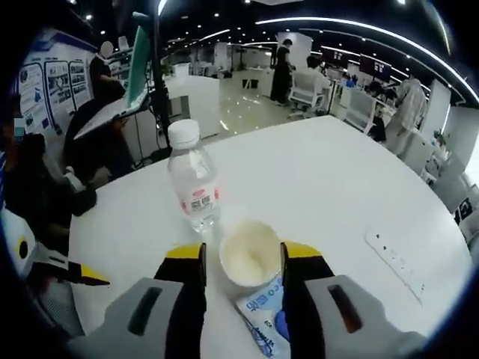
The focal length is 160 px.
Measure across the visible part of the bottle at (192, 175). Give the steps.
Real span ~ 5.1 cm
Edge pixels: (173, 182), (215, 168)
Apparent span = sqrt((215 - 173)**2 + (182 - 168)**2) = 44 px
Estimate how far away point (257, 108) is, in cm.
289.4
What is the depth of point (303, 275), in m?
0.066
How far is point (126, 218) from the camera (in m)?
0.248
